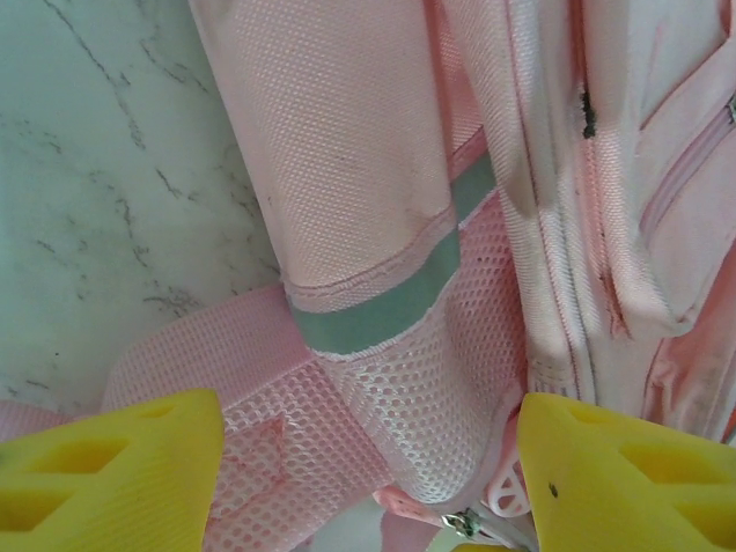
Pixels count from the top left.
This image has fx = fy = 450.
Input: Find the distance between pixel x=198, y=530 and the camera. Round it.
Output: Depth: 8cm.
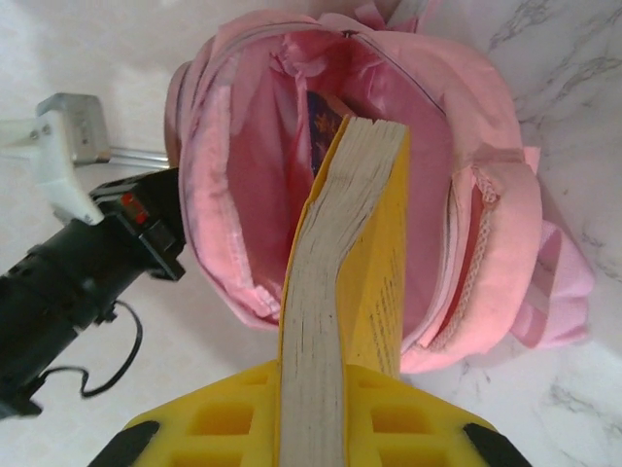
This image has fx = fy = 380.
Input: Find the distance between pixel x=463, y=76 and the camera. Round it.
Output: Depth: 27cm.
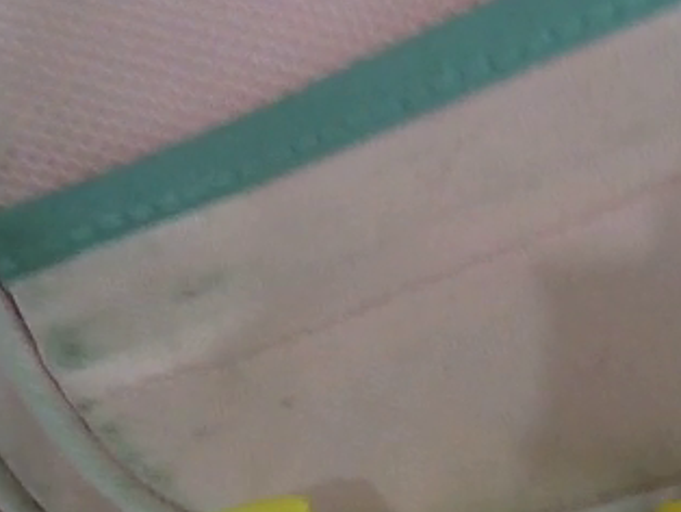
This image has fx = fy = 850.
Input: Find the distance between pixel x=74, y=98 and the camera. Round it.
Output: Depth: 14cm.
